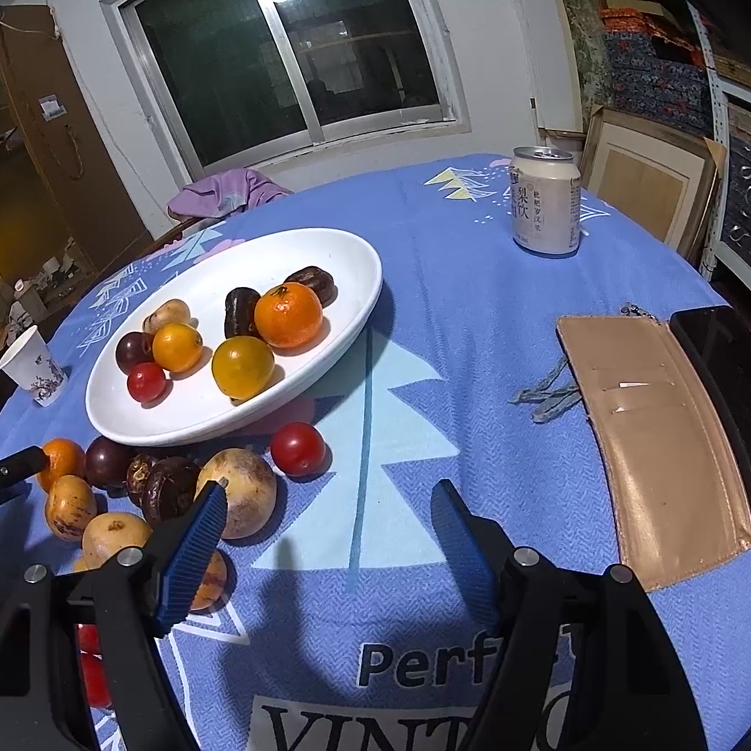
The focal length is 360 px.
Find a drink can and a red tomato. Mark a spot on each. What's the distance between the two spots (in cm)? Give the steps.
Drink can: at (545, 175), depth ≈ 19.9 cm
Red tomato: at (297, 447), depth ≈ 16.8 cm
Gap across the image ≈ 26.6 cm
Depth gap = 19.9 − 16.8 = 3.1 cm
Total distance = √(gap across the image² + depth gap²) = √(26.6² + 3.1²) = 26.8 cm
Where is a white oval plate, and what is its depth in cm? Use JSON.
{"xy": [194, 410], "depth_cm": 22.7}
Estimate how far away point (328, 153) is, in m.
1.126
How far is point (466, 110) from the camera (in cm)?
93.1
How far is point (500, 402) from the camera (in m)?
0.169
